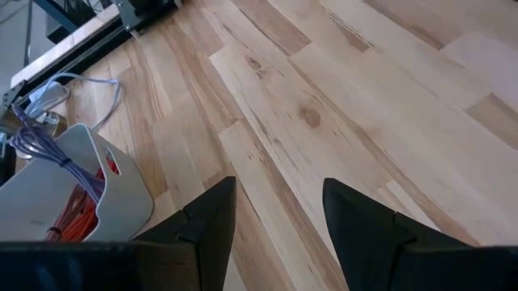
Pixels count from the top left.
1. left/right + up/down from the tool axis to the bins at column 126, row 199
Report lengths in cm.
Left 16.1 cm, down 9.9 cm.
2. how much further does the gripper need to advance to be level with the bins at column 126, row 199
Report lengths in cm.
~15.8 cm.
